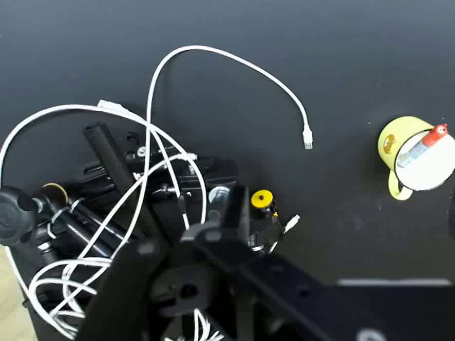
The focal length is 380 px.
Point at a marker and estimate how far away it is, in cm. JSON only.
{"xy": [437, 132], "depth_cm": 49.7}
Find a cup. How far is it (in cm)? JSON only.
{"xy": [426, 172], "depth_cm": 54.2}
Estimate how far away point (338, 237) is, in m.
0.678
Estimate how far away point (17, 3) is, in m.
0.475
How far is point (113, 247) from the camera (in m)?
0.547
